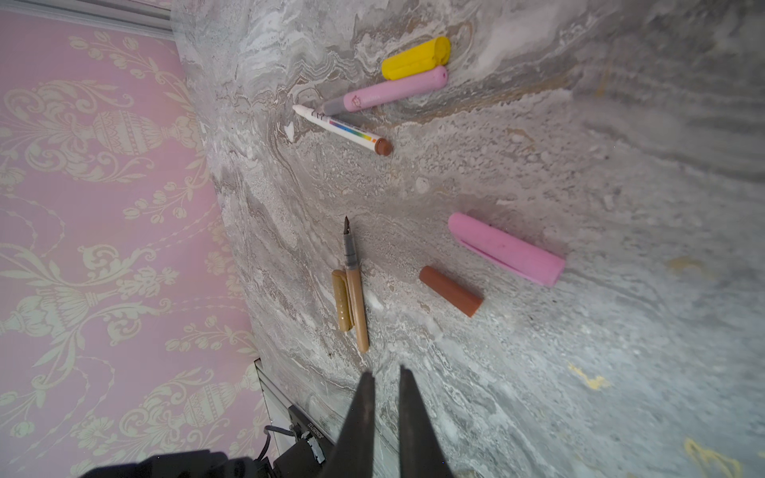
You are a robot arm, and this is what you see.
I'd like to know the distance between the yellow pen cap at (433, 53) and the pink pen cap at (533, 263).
108 millimeters
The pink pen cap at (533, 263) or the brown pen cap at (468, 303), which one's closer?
The pink pen cap
